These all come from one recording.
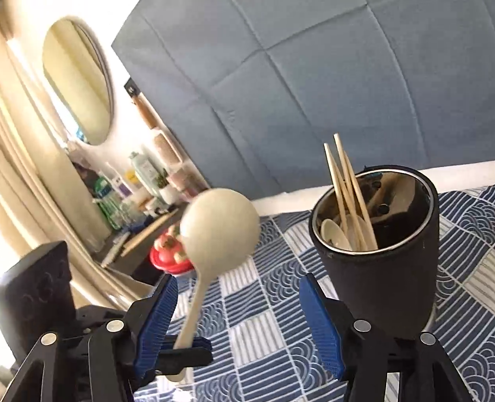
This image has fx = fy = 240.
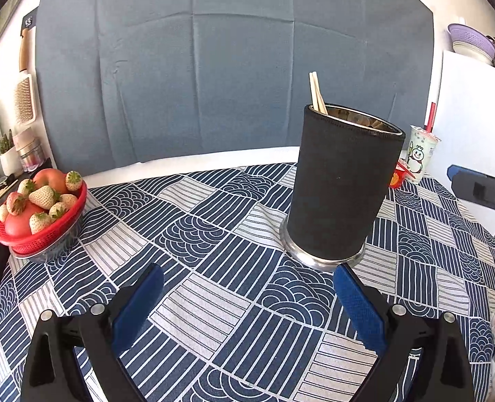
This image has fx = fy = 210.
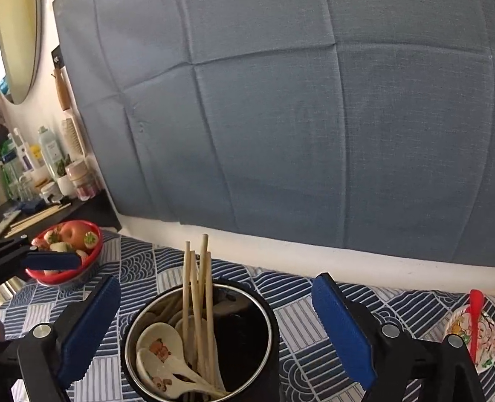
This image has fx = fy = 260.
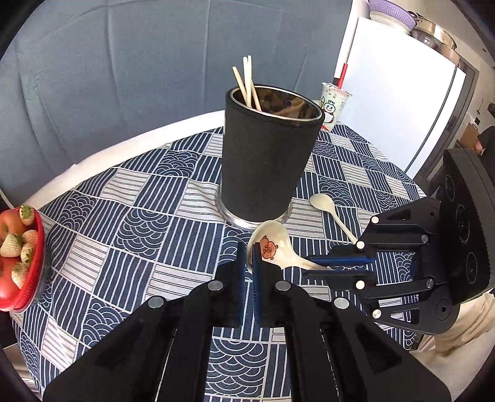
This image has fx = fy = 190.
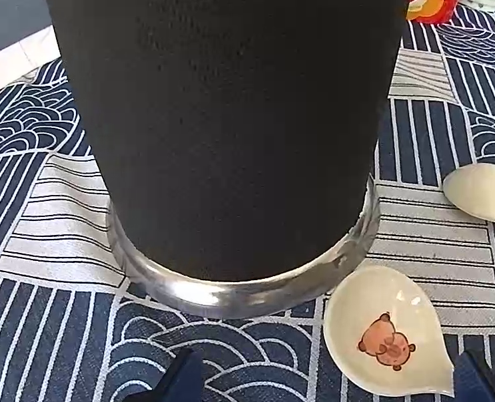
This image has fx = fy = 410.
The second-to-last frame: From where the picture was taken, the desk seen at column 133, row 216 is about 24.4cm away.
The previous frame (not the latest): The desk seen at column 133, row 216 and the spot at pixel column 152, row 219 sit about 3.3cm from each other.
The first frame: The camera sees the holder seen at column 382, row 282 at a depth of 13.5cm.
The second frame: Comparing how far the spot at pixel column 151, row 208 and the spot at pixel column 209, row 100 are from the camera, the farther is the spot at pixel column 209, row 100.
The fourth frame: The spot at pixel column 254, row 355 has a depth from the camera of 15.4cm.
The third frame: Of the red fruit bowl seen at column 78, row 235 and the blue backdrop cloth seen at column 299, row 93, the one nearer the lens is the blue backdrop cloth.
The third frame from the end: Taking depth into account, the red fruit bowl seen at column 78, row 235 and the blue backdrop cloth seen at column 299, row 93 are 44.4cm apart.
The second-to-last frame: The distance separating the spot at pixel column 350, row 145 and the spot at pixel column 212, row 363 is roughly 56.6cm.
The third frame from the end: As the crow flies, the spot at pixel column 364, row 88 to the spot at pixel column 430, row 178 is 14.3cm.
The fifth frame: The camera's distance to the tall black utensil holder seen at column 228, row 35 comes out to 7.5cm.
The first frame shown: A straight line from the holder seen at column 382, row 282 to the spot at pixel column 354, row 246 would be 7.2cm long.
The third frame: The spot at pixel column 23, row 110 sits 63.1cm from the camera.
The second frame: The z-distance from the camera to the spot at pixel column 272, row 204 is 31.7cm.
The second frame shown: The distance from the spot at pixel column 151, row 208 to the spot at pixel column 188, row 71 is 26.4cm.
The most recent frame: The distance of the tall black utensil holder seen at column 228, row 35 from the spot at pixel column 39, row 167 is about 16.4cm.
